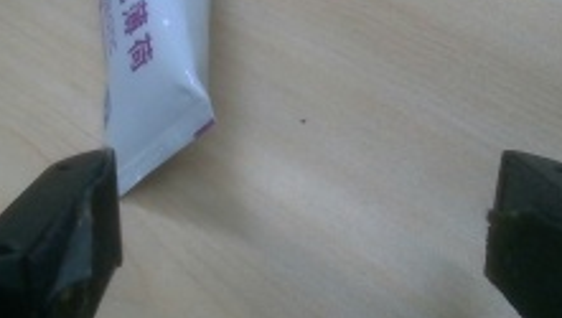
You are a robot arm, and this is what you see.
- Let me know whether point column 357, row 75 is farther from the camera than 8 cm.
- yes
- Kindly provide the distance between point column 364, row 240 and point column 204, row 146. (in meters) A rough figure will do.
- Just about 0.05 m.
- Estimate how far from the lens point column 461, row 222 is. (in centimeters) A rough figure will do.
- About 13 cm from the camera.
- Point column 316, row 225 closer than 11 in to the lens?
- yes
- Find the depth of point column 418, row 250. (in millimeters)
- About 132 mm.
